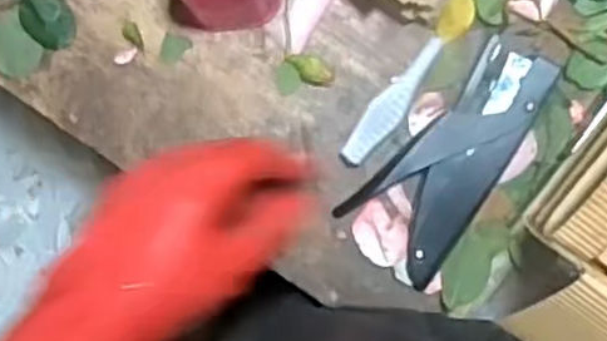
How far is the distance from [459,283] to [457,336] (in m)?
0.082

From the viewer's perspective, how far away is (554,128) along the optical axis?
0.536 meters

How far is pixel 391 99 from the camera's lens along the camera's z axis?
530 millimetres

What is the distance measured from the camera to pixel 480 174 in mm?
525

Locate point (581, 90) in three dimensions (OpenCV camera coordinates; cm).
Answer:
(17.0, -4.9, 54.0)

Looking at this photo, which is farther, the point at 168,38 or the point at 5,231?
the point at 5,231

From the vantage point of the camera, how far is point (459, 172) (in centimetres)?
52.6

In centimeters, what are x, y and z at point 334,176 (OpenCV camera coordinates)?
(1.9, 0.4, 55.1)

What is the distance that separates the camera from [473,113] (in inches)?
20.82

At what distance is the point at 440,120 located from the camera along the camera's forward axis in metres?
0.533

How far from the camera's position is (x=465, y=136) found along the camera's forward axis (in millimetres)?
528

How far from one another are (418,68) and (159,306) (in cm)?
23.3

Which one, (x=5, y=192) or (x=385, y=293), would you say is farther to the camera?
(x=5, y=192)

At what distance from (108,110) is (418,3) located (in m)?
0.206

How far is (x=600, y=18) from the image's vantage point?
53.4 centimetres

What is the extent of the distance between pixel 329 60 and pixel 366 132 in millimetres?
53

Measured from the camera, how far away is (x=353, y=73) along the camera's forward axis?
54.8cm

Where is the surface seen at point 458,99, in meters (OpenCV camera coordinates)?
(0.094, -0.043, 0.531)

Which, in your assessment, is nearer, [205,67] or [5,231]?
[205,67]

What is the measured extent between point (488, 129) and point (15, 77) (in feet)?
0.987

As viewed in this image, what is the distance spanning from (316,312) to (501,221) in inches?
5.07
